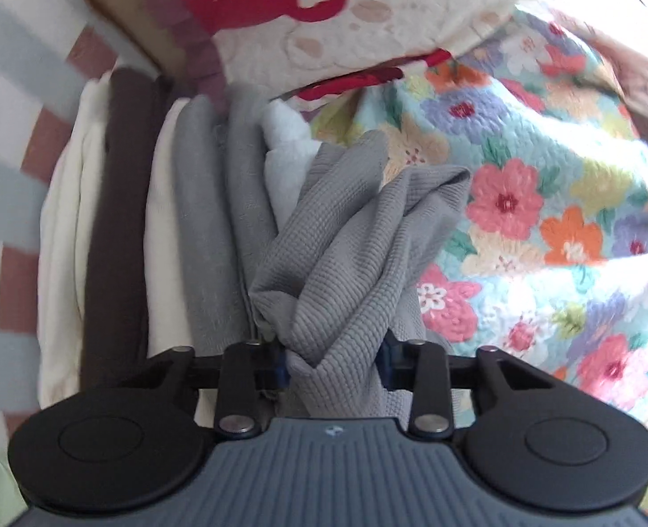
Q: For my depth test, please say which of the cream bear-print cushion at [372, 32] and the grey waffle-knit garment at [350, 251] is the farther object.
A: The cream bear-print cushion is further.
Q: Hey, which is nearer the camera, pixel [233, 179] or pixel [565, 245]?
A: I'd say pixel [233, 179].
Q: Tell me which of pixel [320, 289] and pixel [91, 310] sits nearer to the lens.
A: Pixel [320, 289] is nearer.
Q: Tell me the distance from the viewpoint to pixel [289, 148].
A: 0.173 m or so.
